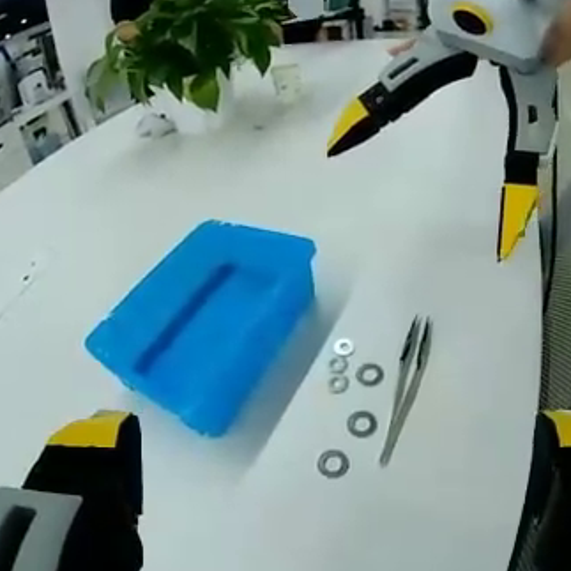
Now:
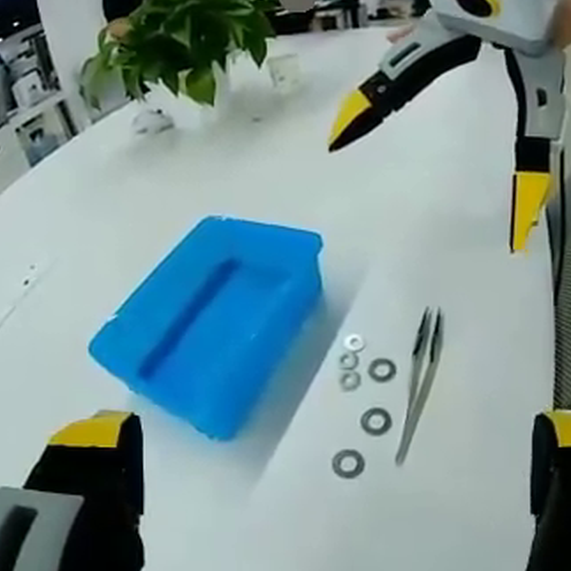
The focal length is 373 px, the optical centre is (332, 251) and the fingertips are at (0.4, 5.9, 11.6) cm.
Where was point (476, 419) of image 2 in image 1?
[460, 425]
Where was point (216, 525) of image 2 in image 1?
[205, 520]
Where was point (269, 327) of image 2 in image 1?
[262, 329]
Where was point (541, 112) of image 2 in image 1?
[532, 127]
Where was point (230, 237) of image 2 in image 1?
[228, 241]
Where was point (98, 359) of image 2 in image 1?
[94, 354]
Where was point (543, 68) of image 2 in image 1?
[535, 85]
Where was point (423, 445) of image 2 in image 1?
[407, 448]
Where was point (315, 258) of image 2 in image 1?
[308, 264]
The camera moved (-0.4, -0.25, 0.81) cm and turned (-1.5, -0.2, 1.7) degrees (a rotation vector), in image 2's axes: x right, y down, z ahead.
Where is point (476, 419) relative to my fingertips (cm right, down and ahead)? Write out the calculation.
In image 1: (460, 425)
Lens distortion: too large to triangulate
Estimated depth ≈ 20.8 cm
Right of the camera ≈ 9.2 cm
Down from the camera ≈ 10.7 cm
From the fingertips = (right, down, depth) - fingertips = (9.2, 10.7, 20.8) - (0.4, 5.9, 11.6) = (8.8, 4.8, 9.2) cm
Is that point where the fingertips would close? no
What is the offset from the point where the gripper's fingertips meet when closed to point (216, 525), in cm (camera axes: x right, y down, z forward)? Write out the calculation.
In image 1: (205, 520)
Lens distortion: too large to triangulate
Estimated depth ≈ 17.2 cm
Right of the camera ≈ -7.0 cm
Down from the camera ≈ 16.5 cm
From the fingertips = (right, down, depth) - fingertips = (-7.0, 16.5, 17.2) - (0.4, 5.9, 11.6) = (-7.4, 10.6, 5.6) cm
Is that point where the fingertips would close? no
